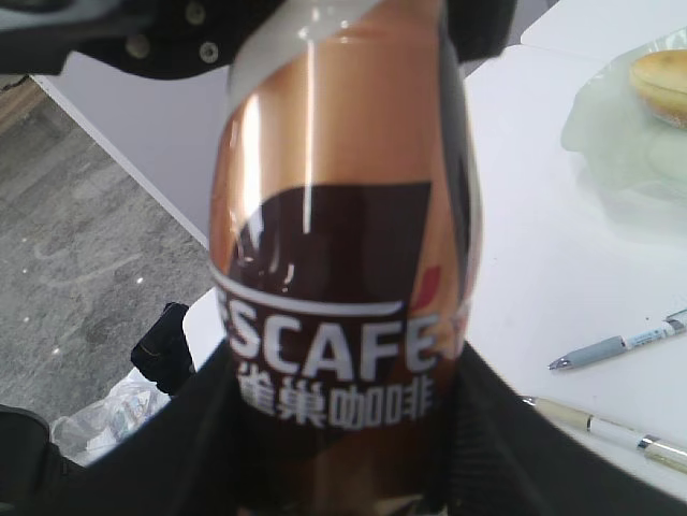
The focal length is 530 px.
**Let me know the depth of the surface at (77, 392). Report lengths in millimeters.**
2378 millimeters

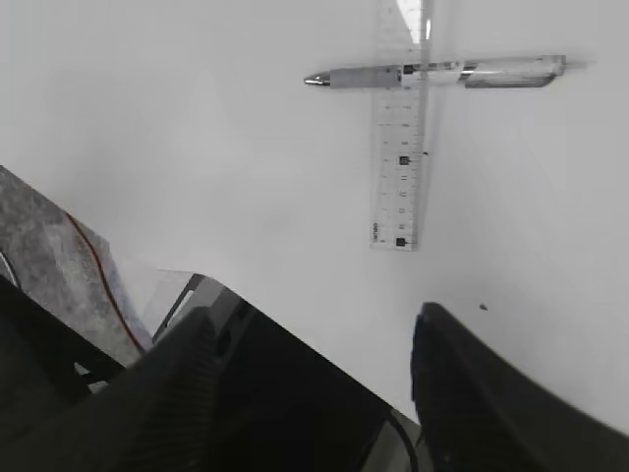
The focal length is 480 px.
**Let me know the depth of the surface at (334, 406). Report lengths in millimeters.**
630 millimeters

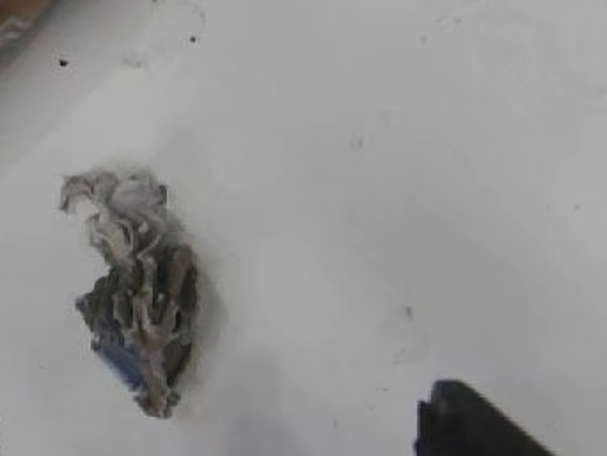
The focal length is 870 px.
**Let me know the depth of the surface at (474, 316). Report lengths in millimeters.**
192 millimeters

